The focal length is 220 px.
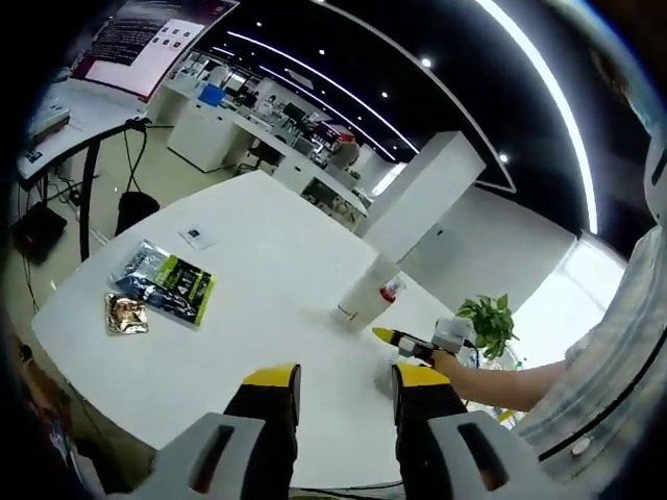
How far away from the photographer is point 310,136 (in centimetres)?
414.8

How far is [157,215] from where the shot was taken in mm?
316

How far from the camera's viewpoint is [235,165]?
111.76 inches

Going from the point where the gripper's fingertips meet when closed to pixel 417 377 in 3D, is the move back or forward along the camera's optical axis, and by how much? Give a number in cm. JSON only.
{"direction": "back", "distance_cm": 3.7}

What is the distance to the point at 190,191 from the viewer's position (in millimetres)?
1639

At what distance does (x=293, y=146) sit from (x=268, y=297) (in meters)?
3.946

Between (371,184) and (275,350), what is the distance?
17.998ft

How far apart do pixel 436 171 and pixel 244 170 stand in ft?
9.010

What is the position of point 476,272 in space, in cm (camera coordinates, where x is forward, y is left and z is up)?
(261.0, -181.6, -11.7)

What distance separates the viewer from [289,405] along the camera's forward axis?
72 mm

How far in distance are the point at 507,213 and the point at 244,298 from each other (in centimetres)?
354.5

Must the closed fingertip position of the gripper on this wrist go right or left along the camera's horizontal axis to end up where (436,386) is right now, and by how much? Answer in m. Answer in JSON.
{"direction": "right", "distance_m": 0.042}

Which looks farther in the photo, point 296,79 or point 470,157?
point 296,79

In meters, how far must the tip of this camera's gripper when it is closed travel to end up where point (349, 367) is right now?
0.316

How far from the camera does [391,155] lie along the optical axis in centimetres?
521.5

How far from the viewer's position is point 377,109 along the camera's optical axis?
3841 mm

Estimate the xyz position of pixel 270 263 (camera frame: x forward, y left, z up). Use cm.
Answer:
(49.2, 17.0, 0.2)

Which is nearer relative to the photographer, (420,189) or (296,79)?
(420,189)

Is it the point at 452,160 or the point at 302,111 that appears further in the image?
the point at 302,111

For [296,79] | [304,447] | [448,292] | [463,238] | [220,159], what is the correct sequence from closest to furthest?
[304,447]
[220,159]
[448,292]
[463,238]
[296,79]

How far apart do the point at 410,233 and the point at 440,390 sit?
9.873 feet

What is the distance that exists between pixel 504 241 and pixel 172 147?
14.766ft

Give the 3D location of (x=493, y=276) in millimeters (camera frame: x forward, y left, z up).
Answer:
(2356, -1927, -164)

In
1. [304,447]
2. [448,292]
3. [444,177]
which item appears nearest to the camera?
[304,447]

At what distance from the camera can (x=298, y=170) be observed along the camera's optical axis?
85.40 inches

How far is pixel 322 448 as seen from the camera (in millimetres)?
222

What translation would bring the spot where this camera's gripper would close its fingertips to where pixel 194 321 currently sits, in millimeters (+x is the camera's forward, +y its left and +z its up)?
(123, 204, -29)
